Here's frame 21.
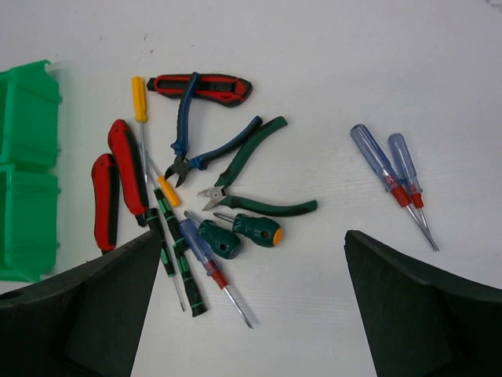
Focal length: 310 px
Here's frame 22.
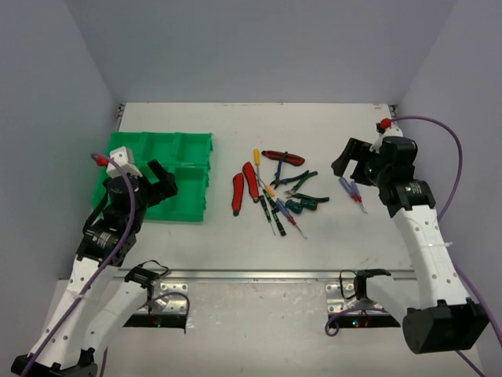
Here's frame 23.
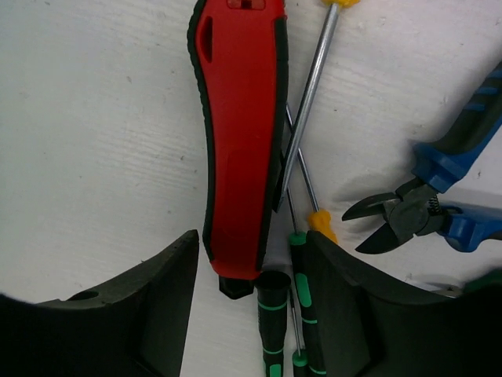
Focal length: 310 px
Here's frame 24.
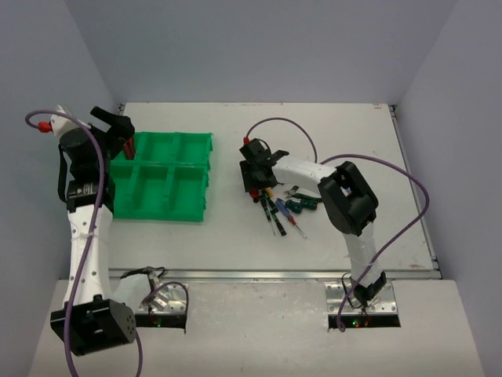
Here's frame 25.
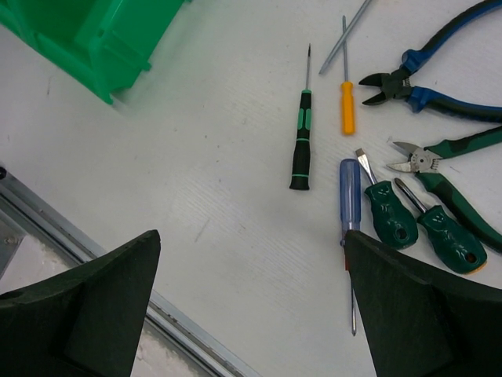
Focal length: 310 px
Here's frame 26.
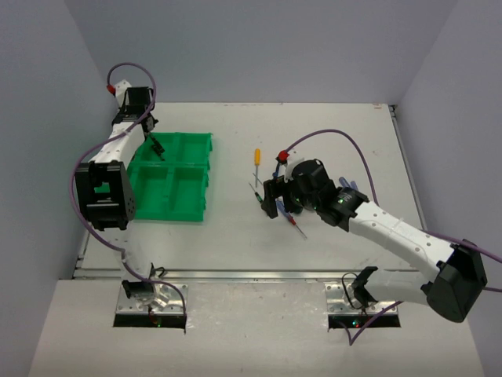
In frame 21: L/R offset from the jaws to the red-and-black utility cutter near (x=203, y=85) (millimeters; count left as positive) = 64
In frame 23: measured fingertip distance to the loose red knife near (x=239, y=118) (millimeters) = 58
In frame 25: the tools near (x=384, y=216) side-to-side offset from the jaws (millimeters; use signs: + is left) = -114
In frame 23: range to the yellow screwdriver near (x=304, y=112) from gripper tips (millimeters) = 64
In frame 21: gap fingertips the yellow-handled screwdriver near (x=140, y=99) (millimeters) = 375
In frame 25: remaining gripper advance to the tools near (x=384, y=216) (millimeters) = 76
